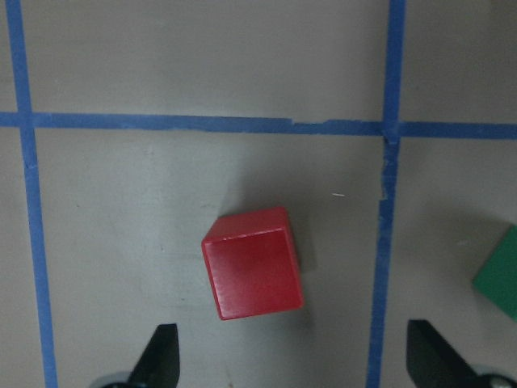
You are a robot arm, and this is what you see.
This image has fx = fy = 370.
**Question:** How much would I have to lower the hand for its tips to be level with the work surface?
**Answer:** Approximately 0.093 m

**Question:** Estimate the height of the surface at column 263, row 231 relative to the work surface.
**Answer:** Approximately 0.048 m

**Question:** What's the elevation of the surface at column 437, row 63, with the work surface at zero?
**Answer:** Approximately 0.000 m

